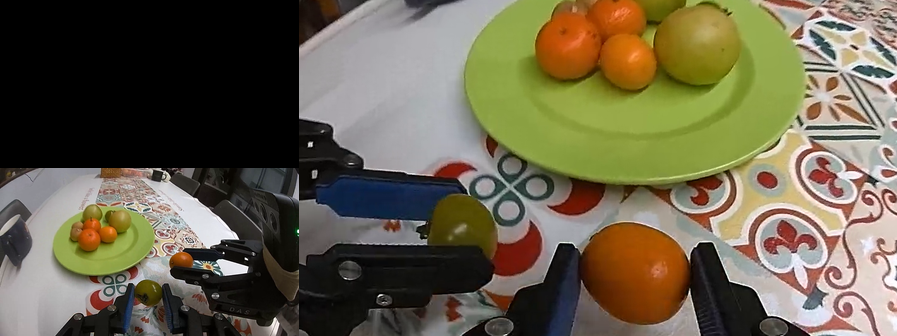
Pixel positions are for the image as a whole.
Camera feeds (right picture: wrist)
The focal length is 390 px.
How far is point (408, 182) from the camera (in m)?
0.124
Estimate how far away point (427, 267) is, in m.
0.099
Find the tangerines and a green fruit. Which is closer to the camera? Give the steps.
Tangerines: pixel (567, 47), depth ≈ 21.7 cm
Green fruit: pixel (463, 228), depth ≈ 11.7 cm
Depths: 11.7 < 21.7
Answer: green fruit
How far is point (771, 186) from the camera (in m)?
0.197
